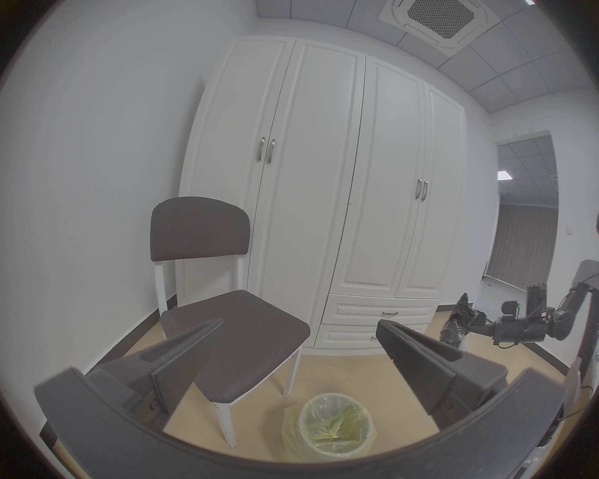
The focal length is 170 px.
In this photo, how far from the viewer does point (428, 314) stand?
34.43 inches

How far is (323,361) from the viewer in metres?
0.838

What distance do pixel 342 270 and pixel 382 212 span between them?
345 mm

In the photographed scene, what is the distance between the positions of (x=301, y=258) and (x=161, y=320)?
594 millimetres

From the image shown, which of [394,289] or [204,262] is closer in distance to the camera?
[204,262]

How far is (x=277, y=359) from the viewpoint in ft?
1.219

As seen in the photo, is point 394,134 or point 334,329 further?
point 334,329

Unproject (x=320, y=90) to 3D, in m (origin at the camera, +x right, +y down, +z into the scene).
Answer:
(0.100, -0.711, 0.630)

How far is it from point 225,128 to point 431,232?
1.181 meters

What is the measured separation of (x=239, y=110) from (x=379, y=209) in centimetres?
81.1

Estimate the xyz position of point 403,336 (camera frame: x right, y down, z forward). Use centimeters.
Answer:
(5.1, 4.7, 6.6)

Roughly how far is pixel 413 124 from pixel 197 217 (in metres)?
1.112

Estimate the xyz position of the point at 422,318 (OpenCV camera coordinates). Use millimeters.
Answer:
(806, 518, 876)

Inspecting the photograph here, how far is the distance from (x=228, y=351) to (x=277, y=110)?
0.922m

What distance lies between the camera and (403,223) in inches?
30.14

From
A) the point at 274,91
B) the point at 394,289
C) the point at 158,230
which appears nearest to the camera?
the point at 158,230

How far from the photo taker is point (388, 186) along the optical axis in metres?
0.729

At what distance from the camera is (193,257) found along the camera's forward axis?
1.643ft

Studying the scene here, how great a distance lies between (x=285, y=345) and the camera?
1.384 feet

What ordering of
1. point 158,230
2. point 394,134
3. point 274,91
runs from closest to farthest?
point 158,230 < point 274,91 < point 394,134

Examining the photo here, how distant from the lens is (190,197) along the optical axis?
0.472 meters

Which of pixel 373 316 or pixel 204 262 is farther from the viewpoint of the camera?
pixel 373 316

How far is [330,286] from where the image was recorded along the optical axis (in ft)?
2.605
